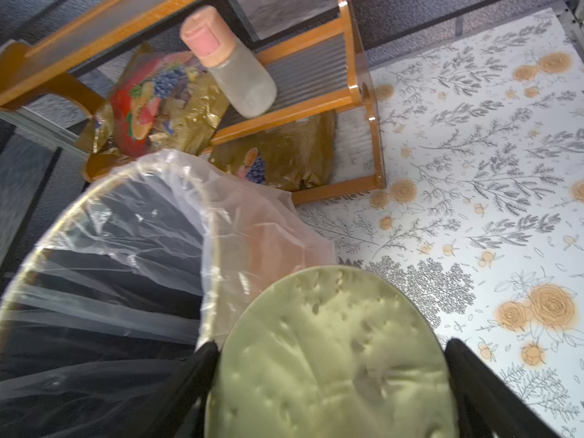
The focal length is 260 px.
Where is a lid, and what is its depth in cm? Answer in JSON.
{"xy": [207, 35], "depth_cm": 27.6}
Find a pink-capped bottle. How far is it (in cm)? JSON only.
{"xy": [243, 79], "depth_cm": 32.5}
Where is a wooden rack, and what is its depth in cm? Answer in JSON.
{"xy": [318, 69], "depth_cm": 35.1}
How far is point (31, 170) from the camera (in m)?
0.66
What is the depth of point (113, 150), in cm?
46.2
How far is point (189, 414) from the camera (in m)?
0.08
